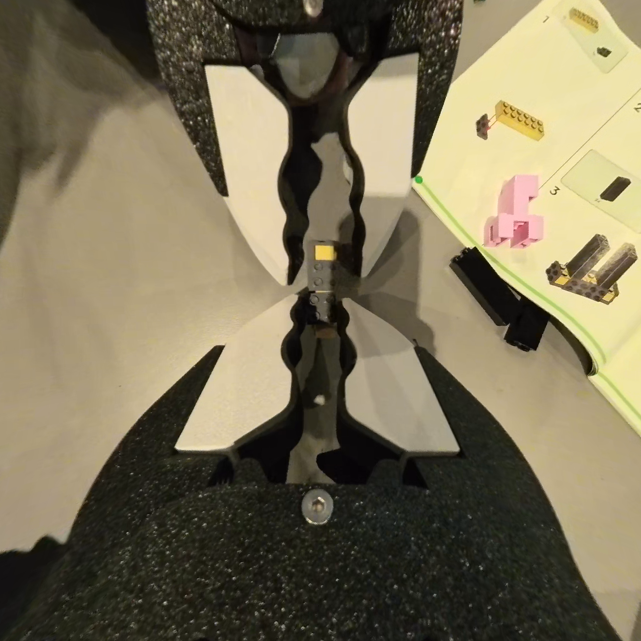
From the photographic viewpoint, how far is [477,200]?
16.7cm

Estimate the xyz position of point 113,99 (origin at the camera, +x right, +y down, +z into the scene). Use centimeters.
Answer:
(-11.8, -12.6, 15.4)

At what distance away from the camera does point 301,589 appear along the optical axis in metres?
0.04

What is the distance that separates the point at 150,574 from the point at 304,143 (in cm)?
18.9

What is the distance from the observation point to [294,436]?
7.6cm

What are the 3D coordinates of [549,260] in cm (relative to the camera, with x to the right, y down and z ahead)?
(13.7, -3.6, 16.1)

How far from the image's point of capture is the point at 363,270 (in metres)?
0.15

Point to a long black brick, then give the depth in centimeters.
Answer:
(482, 287), 15.8 centimeters

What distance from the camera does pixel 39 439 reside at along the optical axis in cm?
14.6

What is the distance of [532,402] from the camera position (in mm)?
167

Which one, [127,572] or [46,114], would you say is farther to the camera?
[46,114]

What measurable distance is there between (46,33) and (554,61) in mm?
305

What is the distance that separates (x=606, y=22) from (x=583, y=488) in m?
0.30

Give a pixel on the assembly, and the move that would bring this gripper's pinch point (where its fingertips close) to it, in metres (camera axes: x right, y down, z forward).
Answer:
(322, 277), offset (0.001, -0.012, -0.005)

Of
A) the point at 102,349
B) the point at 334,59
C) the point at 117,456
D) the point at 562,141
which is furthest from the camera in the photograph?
the point at 562,141

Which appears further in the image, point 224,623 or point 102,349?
point 102,349

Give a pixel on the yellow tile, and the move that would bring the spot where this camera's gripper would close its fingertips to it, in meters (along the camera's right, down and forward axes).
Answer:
(324, 252), offset (0.002, -0.026, -0.004)

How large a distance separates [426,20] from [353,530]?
14.2 cm

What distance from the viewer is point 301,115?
161mm

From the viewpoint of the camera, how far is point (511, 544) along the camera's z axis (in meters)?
0.05
